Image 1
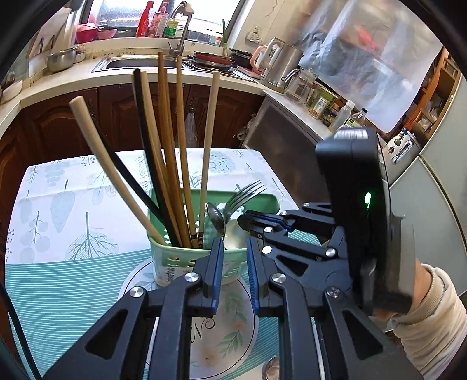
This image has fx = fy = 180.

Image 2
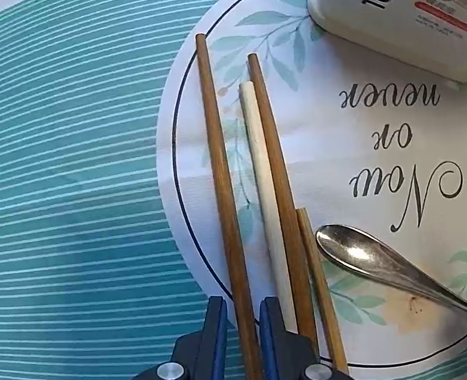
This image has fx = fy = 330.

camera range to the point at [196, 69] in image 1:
67.6 centimeters.
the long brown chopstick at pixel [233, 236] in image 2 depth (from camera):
13.1 centimeters.
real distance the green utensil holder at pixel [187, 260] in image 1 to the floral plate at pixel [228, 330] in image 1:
16.6 centimeters.
